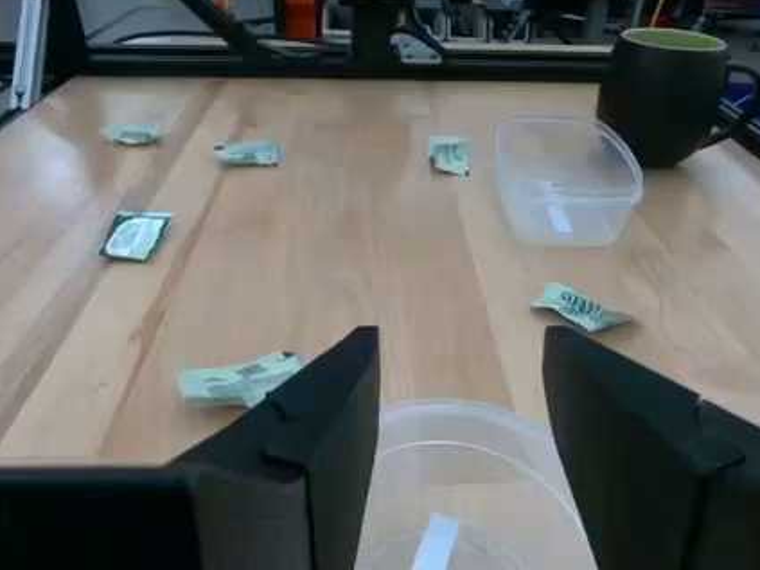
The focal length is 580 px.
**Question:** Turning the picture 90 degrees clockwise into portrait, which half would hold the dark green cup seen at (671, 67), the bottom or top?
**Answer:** Bottom.

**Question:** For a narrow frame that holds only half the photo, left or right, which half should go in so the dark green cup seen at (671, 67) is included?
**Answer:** Right.

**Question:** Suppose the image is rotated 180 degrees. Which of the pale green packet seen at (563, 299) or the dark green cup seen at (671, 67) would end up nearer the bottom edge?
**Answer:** The dark green cup.

